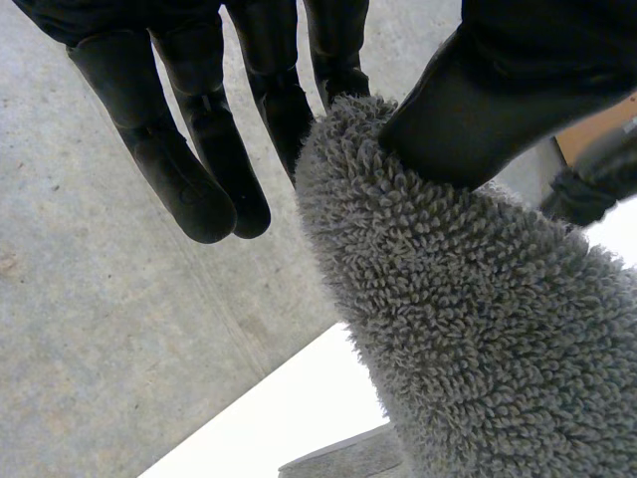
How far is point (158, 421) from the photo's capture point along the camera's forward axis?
683 mm

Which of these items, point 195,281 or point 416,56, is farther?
point 416,56

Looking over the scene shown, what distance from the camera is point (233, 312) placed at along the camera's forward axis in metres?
0.766

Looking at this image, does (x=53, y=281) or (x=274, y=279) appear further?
(x=274, y=279)

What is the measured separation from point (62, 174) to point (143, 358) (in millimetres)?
345

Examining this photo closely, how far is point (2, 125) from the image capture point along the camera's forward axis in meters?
0.630

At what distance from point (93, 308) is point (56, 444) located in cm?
21.6

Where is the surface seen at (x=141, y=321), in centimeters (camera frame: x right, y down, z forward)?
(-31.5, 14.0, 68.9)

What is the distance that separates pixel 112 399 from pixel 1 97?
53.3cm

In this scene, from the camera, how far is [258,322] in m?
0.786

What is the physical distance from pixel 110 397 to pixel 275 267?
372mm

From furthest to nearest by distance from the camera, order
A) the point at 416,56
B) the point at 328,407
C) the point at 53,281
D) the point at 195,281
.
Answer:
the point at 416,56, the point at 195,281, the point at 53,281, the point at 328,407

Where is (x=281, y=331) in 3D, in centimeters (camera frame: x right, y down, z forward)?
(-7.9, 18.3, 80.5)

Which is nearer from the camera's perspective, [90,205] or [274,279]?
[90,205]

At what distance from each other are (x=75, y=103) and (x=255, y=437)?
2.103ft

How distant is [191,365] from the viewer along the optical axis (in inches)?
28.29

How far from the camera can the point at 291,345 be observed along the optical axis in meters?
0.812

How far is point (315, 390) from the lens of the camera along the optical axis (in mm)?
615

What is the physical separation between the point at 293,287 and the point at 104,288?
0.354 meters

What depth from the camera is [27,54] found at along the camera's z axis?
0.658 m

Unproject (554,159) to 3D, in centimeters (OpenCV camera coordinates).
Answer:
(81.0, -28.4, 133.4)

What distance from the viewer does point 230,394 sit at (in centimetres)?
74.4

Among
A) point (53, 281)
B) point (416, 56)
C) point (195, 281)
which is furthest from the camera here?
point (416, 56)
